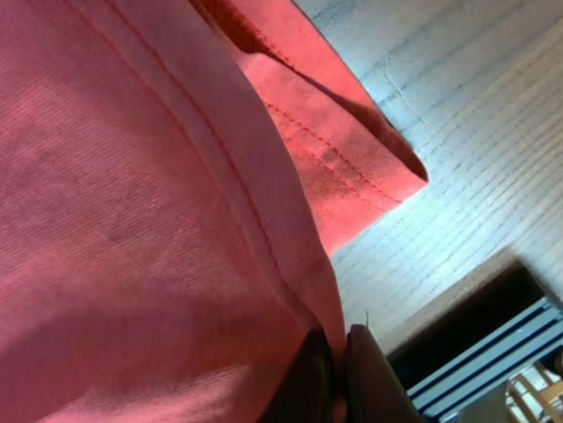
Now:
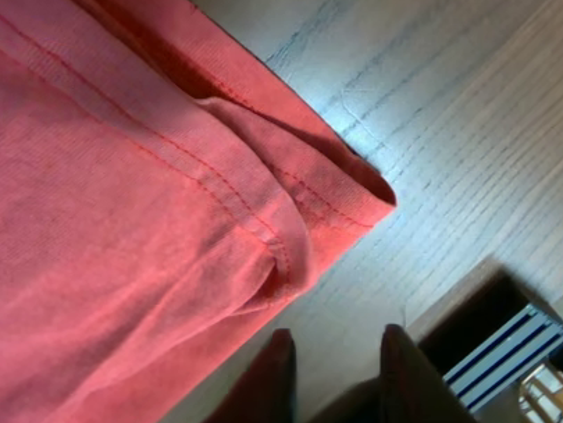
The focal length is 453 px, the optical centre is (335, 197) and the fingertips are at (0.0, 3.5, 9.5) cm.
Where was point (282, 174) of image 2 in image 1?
[316, 139]
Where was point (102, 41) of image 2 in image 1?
out of view
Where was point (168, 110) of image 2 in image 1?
[210, 63]
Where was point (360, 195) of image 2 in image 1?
[394, 168]
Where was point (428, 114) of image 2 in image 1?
[470, 91]
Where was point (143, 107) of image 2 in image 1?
[184, 58]
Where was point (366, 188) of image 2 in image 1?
[401, 161]
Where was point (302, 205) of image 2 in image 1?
[332, 173]
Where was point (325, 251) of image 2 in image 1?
[351, 223]
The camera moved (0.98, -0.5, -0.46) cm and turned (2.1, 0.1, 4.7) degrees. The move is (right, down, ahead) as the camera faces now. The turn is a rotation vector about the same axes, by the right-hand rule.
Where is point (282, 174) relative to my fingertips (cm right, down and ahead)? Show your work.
In image 1: (316, 139)
Lens distortion: small
Corrected for the turn = (316, 139) rotated by (-2.1, -0.1, -4.7) degrees = (311, 158)
Parallax in x = 311 - 282 = 29 px
Pixels from centre = 311 - 335 = -24 px
Depth = (focal length × move right - pixels from centre × move ahead) / parallax = (453 × 0.98 - (-24) × (-0.46)) / 29 = (443.94 - 11.04) / 29 = 432.9 / 29 = 14.9 cm
Right of the camera = (x - centre x) × depth / focal length = (282 - 335) × 14.9 / 453 = -1.7 cm
Down from the camera = (y - centre y) × depth / focal length = (174 - 197) × 14.9 / 453 = -0.8 cm
From the fingertips = (right, down, depth) - fingertips = (-1.7, -0.8, 14.9) - (0.0, 3.5, 9.5) = (-1.7, -4.3, 5.4) cm
If I closed now, would that point be between the fingertips? no
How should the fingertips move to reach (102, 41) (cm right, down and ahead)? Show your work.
In image 1: out of view, so can't triangulate
Depth by eye ≈ 11.1 cm
Right of the camera = (x - centre x) × depth / focal length = (102 - 335) × 11.1 / 453 = -5.7 cm
Down from the camera = (y - centre y) × depth / focal length = (41 - 197) × 11.1 / 453 = -3.8 cm
From the fingertips = (right, down, depth) - fingertips = (-5.7, -3.8, 11.1) - (0.0, 3.5, 9.5) = (-5.7, -7.3, 1.6) cm
If I closed now, would that point be between the fingertips? no
